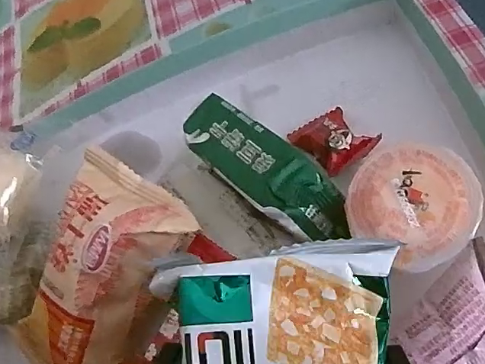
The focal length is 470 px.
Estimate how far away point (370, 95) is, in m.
0.221
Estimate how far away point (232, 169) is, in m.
0.175
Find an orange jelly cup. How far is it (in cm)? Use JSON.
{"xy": [414, 205], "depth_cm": 15.8}
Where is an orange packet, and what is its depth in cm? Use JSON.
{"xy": [109, 274], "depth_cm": 16.5}
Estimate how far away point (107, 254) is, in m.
0.163
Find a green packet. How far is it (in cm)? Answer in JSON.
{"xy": [261, 167], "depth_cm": 16.9}
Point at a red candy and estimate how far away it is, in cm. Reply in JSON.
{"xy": [334, 140], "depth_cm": 20.0}
